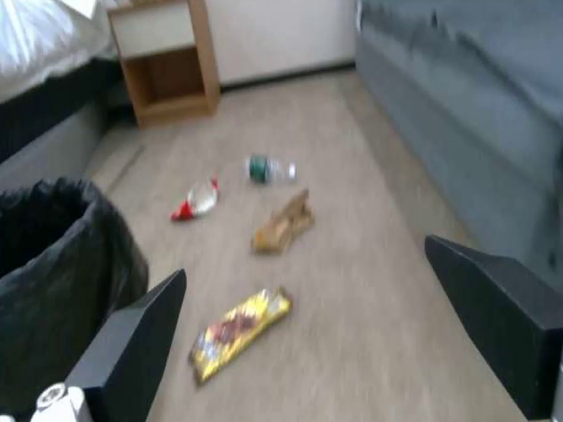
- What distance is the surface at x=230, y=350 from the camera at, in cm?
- Somewhere near 54.0 centimetres.
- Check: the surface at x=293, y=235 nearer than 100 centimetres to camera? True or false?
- true
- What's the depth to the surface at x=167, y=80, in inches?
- 67.5 inches from the camera.
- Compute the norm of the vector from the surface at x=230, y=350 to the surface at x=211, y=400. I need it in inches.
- 2.7 inches or so.
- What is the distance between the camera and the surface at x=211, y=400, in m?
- The depth is 0.491 metres.
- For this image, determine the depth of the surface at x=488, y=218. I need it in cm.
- About 57.7 centimetres.
